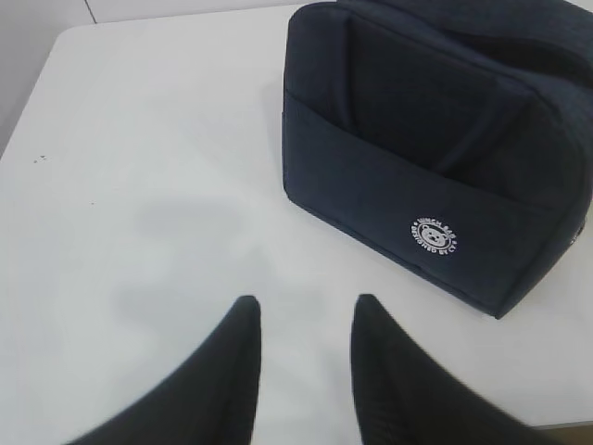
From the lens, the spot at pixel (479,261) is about 314 millimeters away.
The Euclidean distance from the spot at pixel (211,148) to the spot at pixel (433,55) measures 288 millimeters.
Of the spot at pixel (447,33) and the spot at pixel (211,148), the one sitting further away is the spot at pixel (211,148).
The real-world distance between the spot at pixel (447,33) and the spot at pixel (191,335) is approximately 278 millimeters.
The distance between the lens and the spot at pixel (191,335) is 358 millimeters.
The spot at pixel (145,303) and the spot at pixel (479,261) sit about 262 millimeters from each other.
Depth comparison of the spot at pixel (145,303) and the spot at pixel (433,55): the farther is the spot at pixel (145,303).
